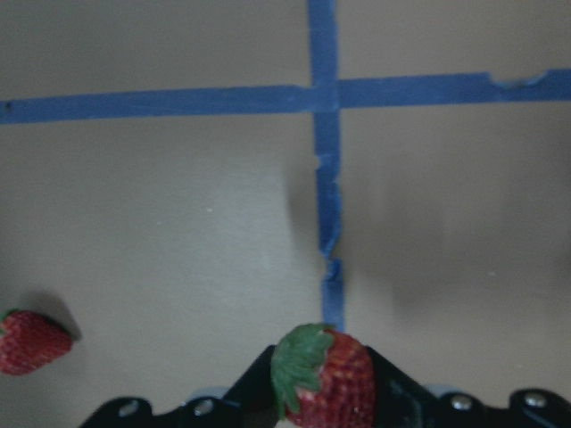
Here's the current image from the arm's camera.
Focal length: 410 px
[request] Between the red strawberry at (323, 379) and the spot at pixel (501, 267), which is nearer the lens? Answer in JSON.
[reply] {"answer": "red strawberry at (323, 379)"}
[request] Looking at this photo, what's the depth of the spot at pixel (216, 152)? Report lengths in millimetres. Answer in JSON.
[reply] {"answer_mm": 163}
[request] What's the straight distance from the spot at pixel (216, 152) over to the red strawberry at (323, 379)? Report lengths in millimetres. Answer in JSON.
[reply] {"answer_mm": 93}
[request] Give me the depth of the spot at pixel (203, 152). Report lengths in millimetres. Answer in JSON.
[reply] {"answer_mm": 164}
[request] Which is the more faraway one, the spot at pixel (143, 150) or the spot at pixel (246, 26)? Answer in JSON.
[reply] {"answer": "spot at pixel (143, 150)"}
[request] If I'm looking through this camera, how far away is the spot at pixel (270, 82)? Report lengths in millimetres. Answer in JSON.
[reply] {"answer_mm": 150}
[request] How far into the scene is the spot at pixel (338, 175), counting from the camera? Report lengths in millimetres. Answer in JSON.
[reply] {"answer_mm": 155}
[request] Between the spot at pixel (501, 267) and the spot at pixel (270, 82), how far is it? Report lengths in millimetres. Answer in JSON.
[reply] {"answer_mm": 109}
